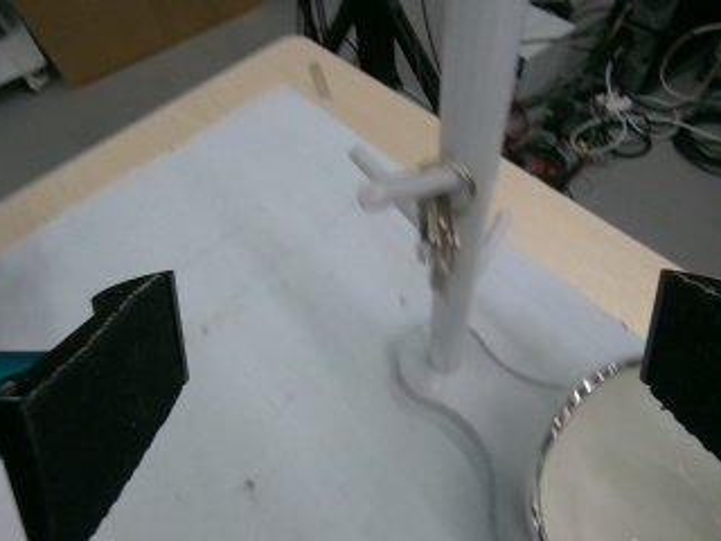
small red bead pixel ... No small red bead in this image
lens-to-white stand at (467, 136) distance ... 143 mm
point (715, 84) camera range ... 1318 mm
